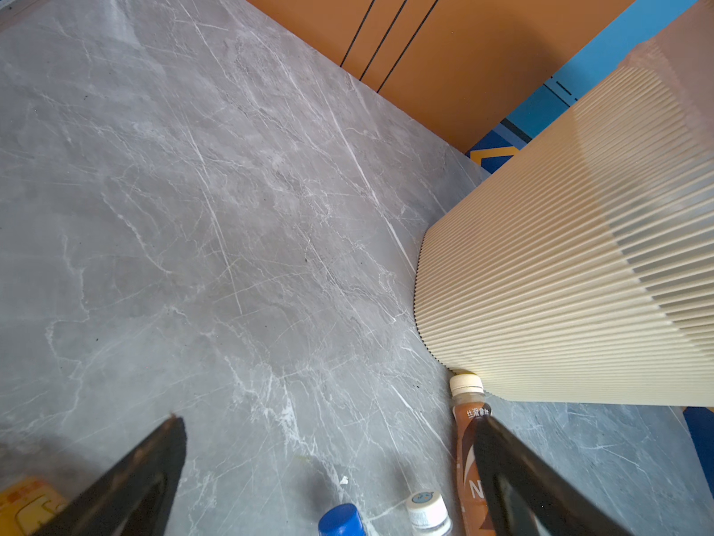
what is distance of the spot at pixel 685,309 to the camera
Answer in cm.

18.8cm

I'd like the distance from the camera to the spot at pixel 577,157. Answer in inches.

9.6in

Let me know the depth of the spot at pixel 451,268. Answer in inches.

13.2in

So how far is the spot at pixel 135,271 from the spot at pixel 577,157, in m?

0.353m

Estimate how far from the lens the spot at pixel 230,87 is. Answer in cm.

34.2cm

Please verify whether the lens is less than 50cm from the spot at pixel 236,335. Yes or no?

yes

